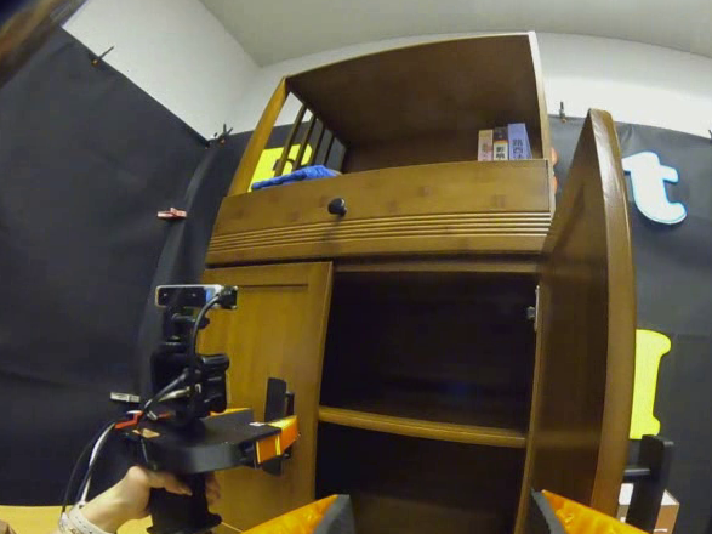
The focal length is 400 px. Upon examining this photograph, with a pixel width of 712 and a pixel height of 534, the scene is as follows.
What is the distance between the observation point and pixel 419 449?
68.9 cm

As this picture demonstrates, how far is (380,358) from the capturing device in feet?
2.549

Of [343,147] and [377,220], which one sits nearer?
[377,220]

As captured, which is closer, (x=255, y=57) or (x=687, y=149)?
(x=687, y=149)

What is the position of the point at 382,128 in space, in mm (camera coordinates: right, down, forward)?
(56, -442, 1022)

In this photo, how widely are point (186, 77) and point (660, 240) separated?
91.66 inches

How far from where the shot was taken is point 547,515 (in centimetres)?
9.5

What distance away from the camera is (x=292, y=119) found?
1495mm

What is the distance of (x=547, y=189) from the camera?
1.393 ft

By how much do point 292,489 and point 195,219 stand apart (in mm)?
1167

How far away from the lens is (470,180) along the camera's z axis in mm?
483

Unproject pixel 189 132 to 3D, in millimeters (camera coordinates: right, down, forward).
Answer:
(-705, -636, 1415)

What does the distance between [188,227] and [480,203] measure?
3.850ft

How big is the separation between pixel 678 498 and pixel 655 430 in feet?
0.778

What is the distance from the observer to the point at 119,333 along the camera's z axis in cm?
104.1

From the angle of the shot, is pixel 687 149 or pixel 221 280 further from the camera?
pixel 687 149

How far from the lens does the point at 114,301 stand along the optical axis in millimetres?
1047
